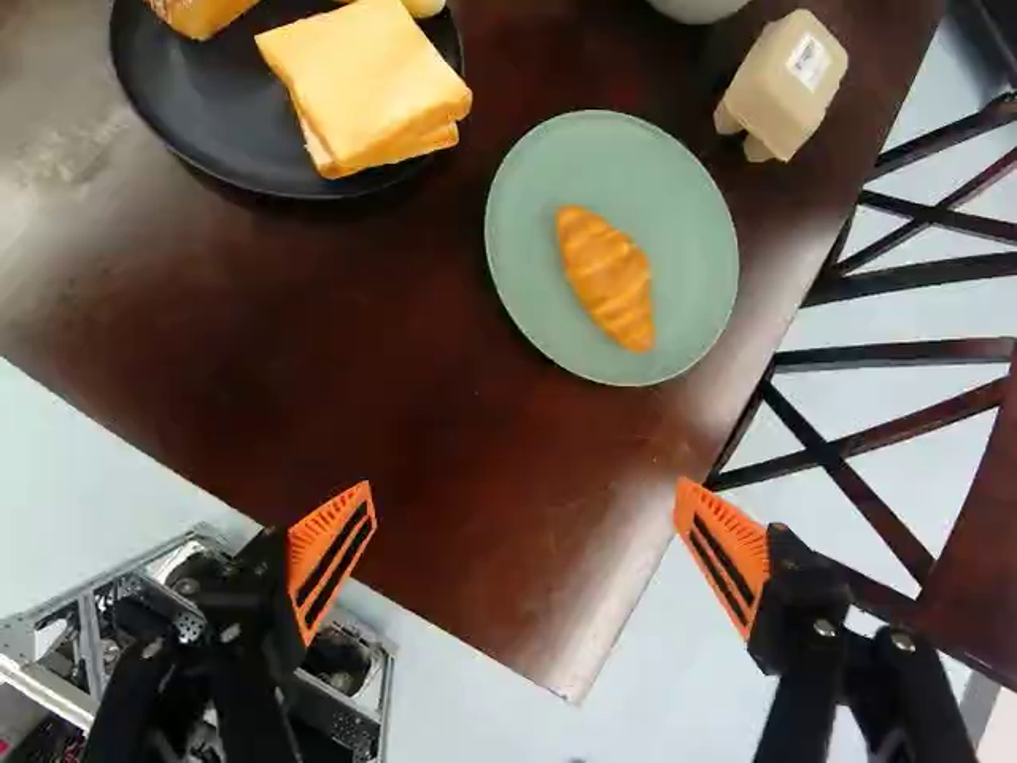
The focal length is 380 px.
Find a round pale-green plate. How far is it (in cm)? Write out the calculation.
Pixel: (533, 264)
Edges: (610, 112), (610, 385)
Size in the image = 385 - 112 = 273 px
Real size: about 25.5 cm
Distance from the camera = focal length * real size / size in the image = 380 * 25.5 / 273 = 35.5 cm
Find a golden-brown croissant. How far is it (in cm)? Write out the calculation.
Pixel: (604, 277)
Edges: (597, 215), (618, 343)
Size in the image = sqrt((618 - 597)^2 + (343 - 215)^2) = 130 px
Real size: about 11.0 cm
Distance from the camera = focal length * real size / size in the image = 380 * 11.0 / 130 = 32.2 cm
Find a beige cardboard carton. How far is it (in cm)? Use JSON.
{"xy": [777, 92], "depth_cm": 34.6}
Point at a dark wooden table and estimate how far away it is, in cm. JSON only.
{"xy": [431, 396], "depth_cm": 31.1}
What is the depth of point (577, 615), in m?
0.332
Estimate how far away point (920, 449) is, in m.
1.527
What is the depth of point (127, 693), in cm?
8.7
